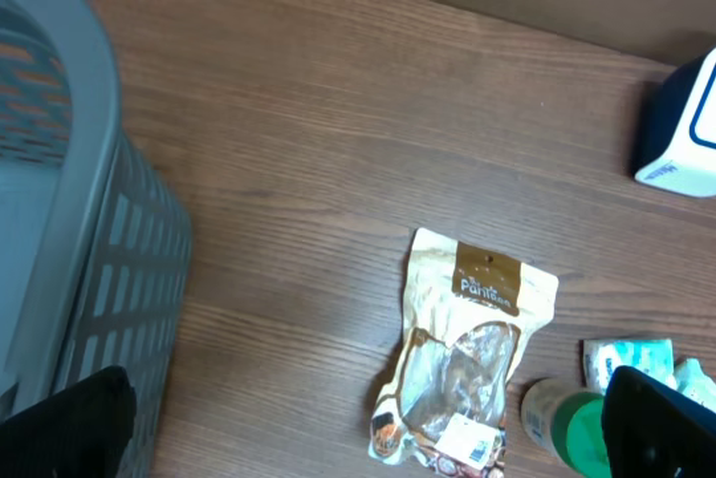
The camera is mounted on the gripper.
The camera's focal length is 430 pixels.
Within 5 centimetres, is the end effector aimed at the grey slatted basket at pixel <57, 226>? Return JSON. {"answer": false}
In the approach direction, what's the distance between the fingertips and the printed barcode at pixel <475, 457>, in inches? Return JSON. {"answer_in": 7.5}
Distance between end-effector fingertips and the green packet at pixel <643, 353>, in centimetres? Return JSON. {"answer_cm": 42.7}
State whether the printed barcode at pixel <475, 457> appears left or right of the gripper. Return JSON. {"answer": "right"}
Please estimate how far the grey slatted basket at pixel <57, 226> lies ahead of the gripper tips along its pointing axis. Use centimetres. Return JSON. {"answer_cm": 6.9}
